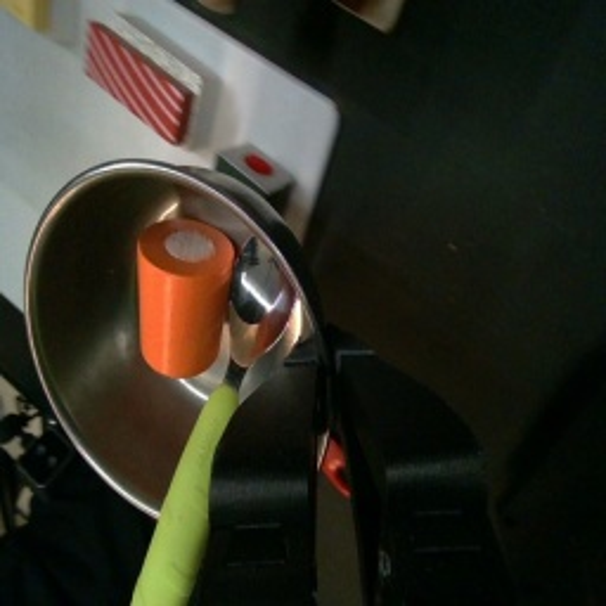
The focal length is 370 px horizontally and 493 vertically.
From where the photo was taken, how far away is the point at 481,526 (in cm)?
6.9

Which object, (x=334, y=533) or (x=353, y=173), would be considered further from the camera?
(x=334, y=533)

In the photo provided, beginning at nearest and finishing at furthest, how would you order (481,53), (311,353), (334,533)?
1. (311,353)
2. (481,53)
3. (334,533)

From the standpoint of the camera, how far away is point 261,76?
0.713 feet

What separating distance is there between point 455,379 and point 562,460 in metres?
0.065

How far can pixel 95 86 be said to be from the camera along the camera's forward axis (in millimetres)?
265

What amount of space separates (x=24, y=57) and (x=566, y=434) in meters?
0.418

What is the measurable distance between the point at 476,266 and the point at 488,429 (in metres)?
0.079

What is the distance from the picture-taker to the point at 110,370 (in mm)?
164

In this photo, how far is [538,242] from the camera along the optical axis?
0.191m

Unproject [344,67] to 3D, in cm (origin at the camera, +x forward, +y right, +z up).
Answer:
(20.3, 2.2, 9.6)

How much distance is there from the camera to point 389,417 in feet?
0.270

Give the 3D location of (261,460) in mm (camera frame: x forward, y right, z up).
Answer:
(72, -8, -23)

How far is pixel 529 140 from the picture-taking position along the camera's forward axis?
180 mm

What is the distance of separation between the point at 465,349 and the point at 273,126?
15.1 cm

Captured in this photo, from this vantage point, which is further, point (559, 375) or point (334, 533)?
point (334, 533)

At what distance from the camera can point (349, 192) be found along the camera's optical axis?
220 millimetres
